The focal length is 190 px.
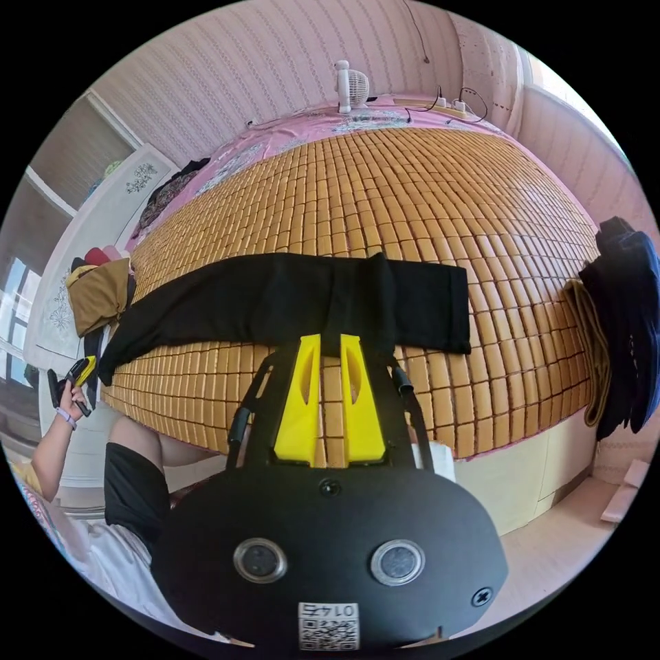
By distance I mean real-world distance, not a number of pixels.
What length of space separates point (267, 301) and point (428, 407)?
26.3 cm

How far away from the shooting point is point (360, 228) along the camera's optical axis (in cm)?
28.9

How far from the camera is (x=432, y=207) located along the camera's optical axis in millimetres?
267

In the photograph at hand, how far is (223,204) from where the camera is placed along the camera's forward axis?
18.32 inches

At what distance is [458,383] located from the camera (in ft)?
0.629

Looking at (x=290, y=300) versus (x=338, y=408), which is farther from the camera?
(x=290, y=300)

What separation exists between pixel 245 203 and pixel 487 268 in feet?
1.892

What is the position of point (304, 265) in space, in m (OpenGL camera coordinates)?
(-0.044, 0.111, -0.287)

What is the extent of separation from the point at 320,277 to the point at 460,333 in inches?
8.03

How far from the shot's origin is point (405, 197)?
28.8 centimetres

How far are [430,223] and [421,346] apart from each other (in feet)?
0.679

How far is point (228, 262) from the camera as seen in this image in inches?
13.06

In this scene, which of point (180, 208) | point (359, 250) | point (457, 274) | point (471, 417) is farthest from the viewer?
point (180, 208)

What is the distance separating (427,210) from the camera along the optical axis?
0.876 feet

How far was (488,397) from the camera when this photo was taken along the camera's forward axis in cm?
17.6

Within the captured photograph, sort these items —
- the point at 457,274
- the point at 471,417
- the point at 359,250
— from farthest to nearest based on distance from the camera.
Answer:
1. the point at 359,250
2. the point at 457,274
3. the point at 471,417

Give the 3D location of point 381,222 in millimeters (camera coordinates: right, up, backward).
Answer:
(81, 188, -280)

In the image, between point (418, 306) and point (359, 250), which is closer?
point (418, 306)

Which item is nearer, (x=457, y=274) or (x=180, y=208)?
(x=457, y=274)

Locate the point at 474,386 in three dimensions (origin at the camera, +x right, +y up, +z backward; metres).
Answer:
(0.165, -0.058, -0.185)

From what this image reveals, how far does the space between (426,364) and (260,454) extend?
0.205 meters

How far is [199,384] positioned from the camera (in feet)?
0.926

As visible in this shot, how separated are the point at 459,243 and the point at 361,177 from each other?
0.263 meters
